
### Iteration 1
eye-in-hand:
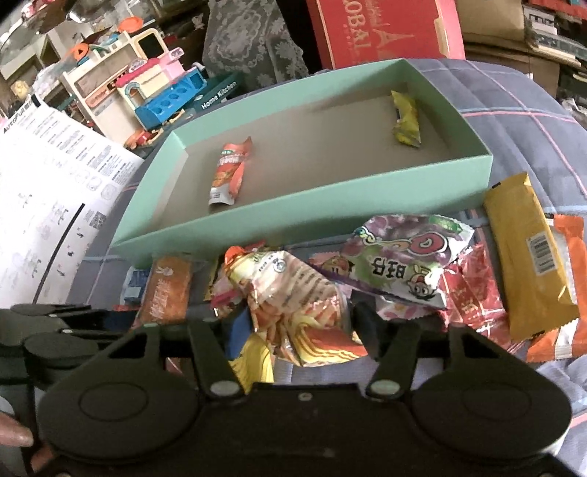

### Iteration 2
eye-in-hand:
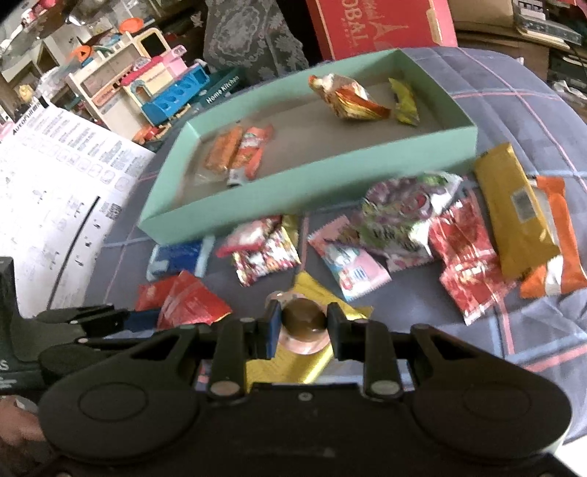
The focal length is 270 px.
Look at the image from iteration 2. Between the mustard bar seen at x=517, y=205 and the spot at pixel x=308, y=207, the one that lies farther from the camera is the spot at pixel x=308, y=207.
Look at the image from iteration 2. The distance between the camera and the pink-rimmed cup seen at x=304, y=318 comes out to twelve centimetres.
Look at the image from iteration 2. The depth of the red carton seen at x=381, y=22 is forty-seven centimetres.
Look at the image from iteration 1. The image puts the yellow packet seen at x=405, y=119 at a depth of twenty-six centimetres.
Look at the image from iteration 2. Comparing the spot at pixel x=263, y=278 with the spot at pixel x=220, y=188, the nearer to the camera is the spot at pixel x=263, y=278.
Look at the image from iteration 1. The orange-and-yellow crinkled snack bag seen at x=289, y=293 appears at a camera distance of thirteen centimetres.
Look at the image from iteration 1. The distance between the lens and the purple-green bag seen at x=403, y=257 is fifteen centimetres.
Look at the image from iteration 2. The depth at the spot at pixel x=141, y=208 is forty-three centimetres.
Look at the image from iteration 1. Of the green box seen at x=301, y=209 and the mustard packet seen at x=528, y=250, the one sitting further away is the green box.
